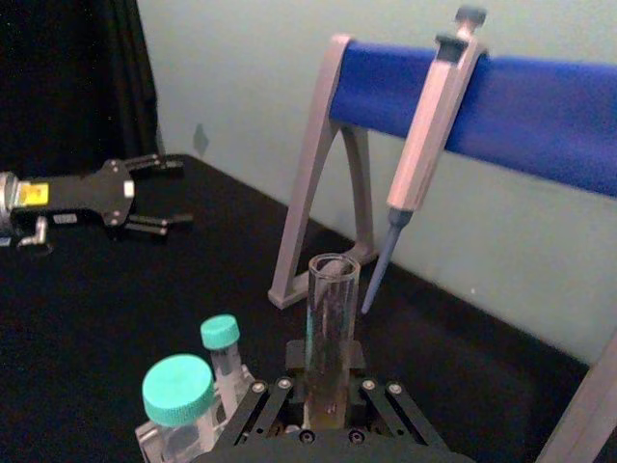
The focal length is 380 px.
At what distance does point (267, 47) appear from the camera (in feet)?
1.89

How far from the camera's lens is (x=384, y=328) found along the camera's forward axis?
402 mm

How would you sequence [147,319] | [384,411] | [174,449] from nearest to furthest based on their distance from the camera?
1. [384,411]
2. [174,449]
3. [147,319]

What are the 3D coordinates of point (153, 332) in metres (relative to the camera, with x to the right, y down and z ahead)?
(-0.155, 0.102, 0.385)

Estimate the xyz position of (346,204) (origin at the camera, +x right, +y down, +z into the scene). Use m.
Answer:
(0.059, -0.039, 0.556)

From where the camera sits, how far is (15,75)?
2.562ft

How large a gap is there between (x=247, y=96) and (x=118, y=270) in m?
0.36

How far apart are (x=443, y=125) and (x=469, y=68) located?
39mm

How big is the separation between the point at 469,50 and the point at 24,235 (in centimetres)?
39.3

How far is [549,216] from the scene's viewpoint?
0.36 m

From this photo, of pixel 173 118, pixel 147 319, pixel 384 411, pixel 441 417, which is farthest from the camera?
pixel 173 118

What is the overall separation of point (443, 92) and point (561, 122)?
0.07m

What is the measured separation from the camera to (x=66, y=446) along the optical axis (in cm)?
27.9

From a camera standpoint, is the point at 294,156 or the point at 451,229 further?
the point at 294,156

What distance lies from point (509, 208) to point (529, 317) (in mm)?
121

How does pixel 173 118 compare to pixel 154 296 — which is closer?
pixel 154 296

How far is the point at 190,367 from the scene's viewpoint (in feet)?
0.65

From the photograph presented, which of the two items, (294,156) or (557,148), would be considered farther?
(294,156)

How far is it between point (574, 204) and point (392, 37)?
0.25 metres

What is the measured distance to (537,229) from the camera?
0.37 meters

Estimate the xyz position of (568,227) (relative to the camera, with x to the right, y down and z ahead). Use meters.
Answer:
(0.243, -0.004, 0.348)

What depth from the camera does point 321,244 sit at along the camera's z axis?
0.55 m

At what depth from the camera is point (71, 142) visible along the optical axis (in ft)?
2.93
